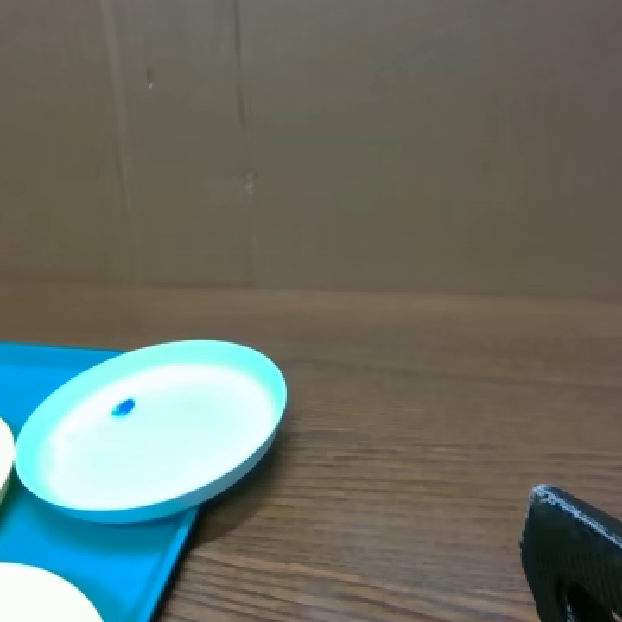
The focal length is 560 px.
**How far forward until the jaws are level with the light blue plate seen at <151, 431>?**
About 259 mm

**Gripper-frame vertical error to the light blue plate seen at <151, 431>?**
177 mm down

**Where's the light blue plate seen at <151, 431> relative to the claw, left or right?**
Left

